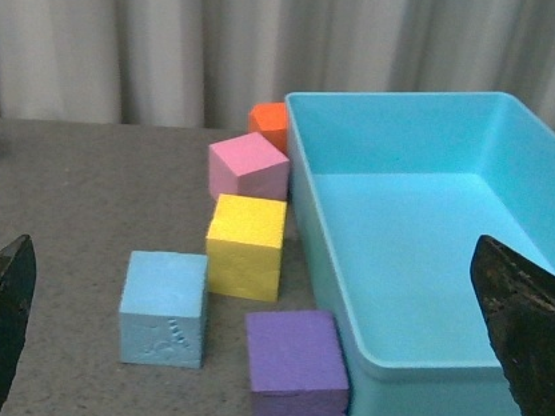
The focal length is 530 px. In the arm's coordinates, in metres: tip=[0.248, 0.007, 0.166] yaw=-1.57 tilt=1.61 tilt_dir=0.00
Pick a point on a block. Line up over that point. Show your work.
Block: pixel (164, 294)
Where the gripper would land: below the picture
Offset right in the picture ≈ -0.040 m
Offset up in the picture ≈ 0.208 m
Picture right, in the arm's axes = (cos(yaw), sin(yaw)) = (cos(-1.57), sin(-1.57)) = (0.001, -1.000)
Picture up, in the arm's axes = (-sin(yaw), cos(yaw)) = (1.000, 0.001)
Move = offset right × picture right + offset up × picture up = -0.040 × (0.001, -1.000) + 0.208 × (1.000, 0.001) = (0.208, 0.040) m
Target = tip + move = (0.248, 0.007) + (0.208, 0.040) = (0.456, 0.047) m
Length of the move = √(0.208² + 0.040²) = 0.212 m
Lined up before moving (within 0.02 m)? 0.212 ≥ 0.02, so no
